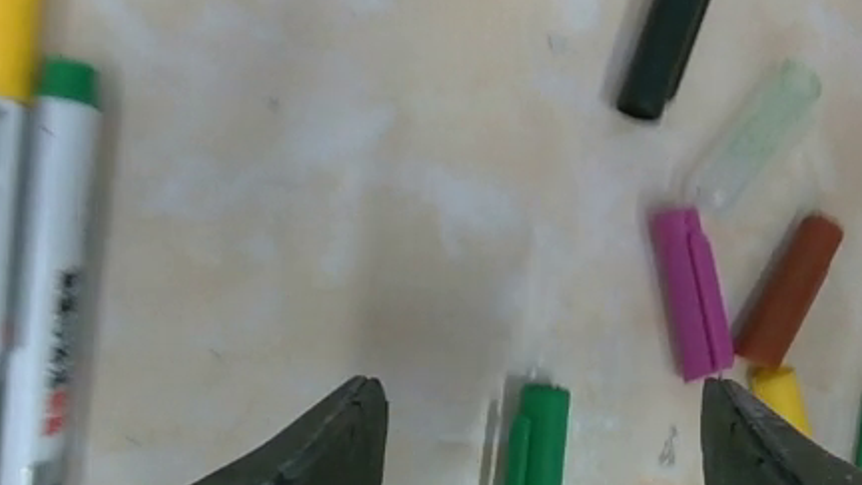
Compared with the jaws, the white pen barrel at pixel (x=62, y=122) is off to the left.
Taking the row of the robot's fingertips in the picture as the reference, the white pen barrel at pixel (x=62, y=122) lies above it.
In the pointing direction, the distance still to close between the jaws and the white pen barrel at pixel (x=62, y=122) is 0.039 m.
